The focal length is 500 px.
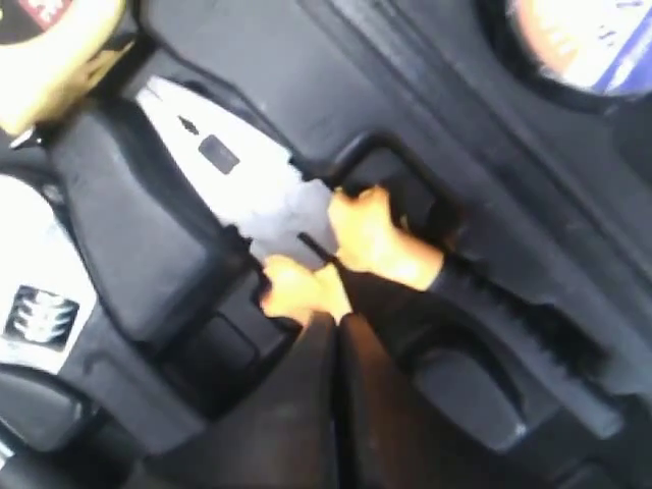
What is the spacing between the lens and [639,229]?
0.115m

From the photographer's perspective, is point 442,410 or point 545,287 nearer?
point 545,287

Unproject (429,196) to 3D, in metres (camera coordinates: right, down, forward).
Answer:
(0.028, -0.008, 0.133)

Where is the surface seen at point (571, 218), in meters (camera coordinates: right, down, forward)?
(0.056, -0.001, 0.115)

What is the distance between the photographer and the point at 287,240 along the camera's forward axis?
5.10 inches

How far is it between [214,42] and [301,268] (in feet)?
0.191

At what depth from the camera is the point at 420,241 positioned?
0.122 m

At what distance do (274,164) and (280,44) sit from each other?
0.028 m

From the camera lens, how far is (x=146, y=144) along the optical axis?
0.415ft

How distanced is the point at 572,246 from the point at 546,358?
31 millimetres

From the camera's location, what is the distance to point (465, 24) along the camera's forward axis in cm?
10.7

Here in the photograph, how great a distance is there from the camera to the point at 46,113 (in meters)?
0.121

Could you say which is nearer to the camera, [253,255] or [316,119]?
[316,119]

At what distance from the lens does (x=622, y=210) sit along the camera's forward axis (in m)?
0.114

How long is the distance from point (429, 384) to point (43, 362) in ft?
0.347

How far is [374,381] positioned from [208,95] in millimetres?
80

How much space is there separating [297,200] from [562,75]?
65 mm

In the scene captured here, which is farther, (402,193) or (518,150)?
(402,193)

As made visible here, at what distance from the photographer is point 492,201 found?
0.377ft

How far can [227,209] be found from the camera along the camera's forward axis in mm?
129

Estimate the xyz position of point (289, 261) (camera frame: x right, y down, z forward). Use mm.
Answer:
(-9, 10, 131)
